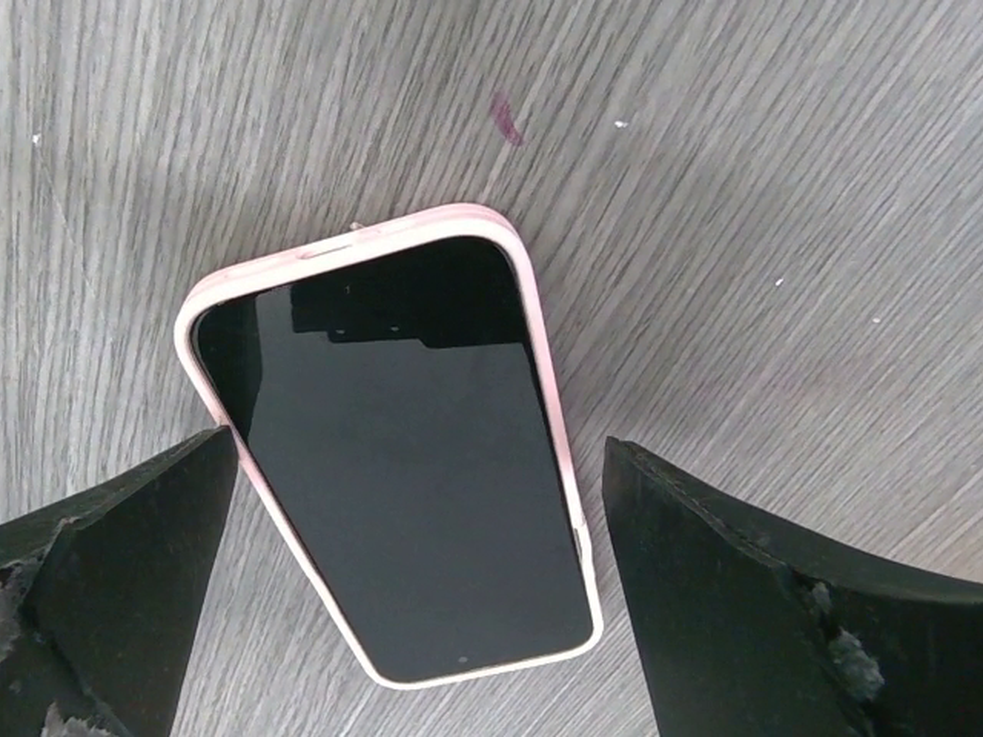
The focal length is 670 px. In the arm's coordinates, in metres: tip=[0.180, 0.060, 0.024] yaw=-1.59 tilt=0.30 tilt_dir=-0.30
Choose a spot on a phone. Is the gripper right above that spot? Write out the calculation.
Phone: at (363, 346)
Where the gripper would land: (411, 423)
Gap right in the image ≈ -0.010 m
Gap up in the image ≈ 0.022 m
Image right, in the arm's axes = (cos(yaw), sin(yaw)) = (cos(-1.59), sin(-1.59)) = (-0.019, -1.000)
Image up, in the arm's axes = (-sin(yaw), cos(yaw)) = (1.000, -0.019)
Move = gap right * image right + gap up * image up = -0.010 * (-0.019, -1.000) + 0.022 * (1.000, -0.019) = (0.022, 0.010) m
Target = tip + move = (0.180, 0.060) + (0.022, 0.010) = (0.202, 0.070) m
Length of the move = sqrt(0.022^2 + 0.010^2) = 0.024 m
Lined up (within 0.02 m)? 0.024 >= 0.02, so no
